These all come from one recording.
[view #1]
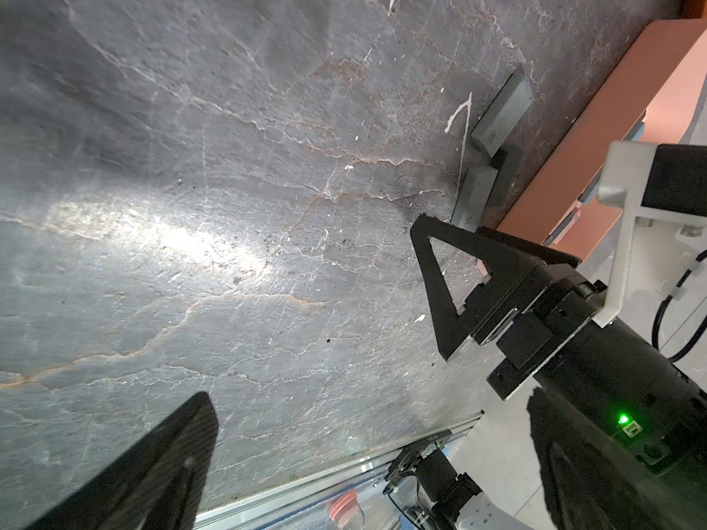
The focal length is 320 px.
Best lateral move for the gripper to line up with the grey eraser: right.
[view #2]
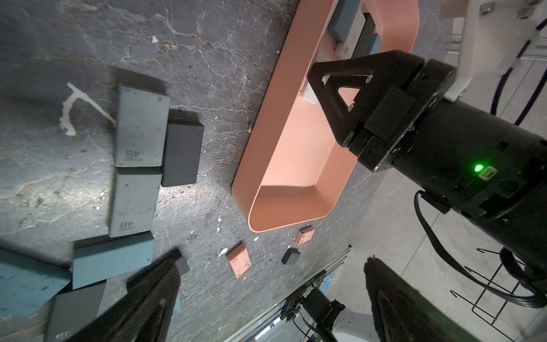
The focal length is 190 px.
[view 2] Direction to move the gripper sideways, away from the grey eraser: right.
